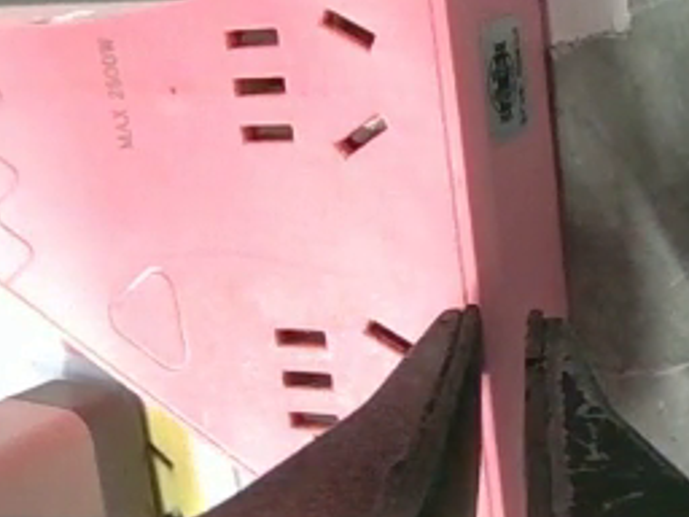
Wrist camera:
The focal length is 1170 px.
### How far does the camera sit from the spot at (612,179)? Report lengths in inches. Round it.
about 6 inches

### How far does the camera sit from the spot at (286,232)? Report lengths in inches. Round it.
about 6 inches

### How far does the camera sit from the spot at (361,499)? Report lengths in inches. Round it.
about 3 inches

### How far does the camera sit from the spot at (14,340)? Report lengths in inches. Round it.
about 10 inches

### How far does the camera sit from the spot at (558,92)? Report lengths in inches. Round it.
about 7 inches

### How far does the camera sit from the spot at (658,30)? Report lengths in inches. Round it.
about 6 inches

